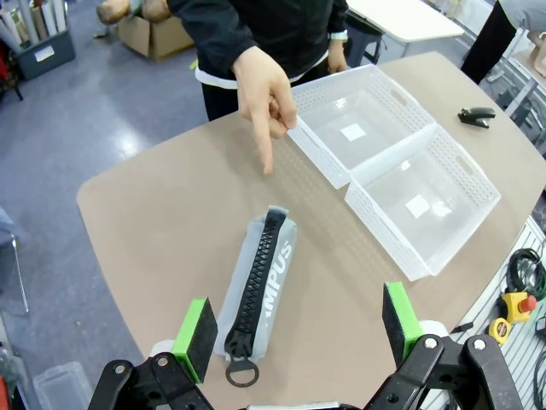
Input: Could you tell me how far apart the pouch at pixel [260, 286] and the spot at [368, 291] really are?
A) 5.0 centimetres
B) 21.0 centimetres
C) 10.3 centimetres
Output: B
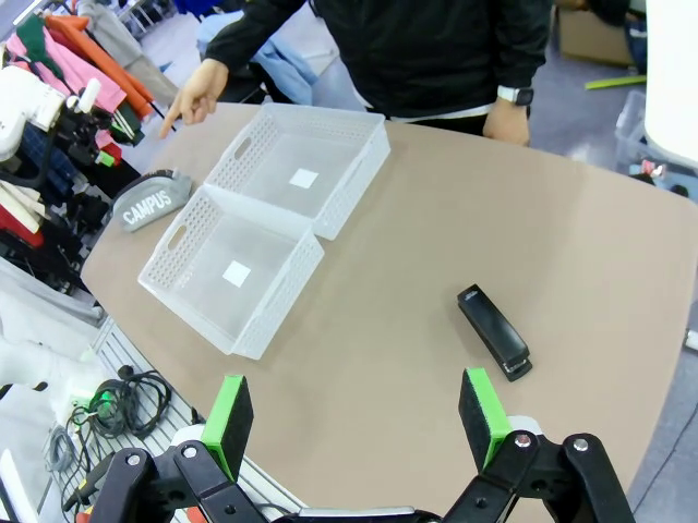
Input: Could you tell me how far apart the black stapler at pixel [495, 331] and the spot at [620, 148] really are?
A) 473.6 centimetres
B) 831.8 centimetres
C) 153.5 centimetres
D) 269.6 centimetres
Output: C
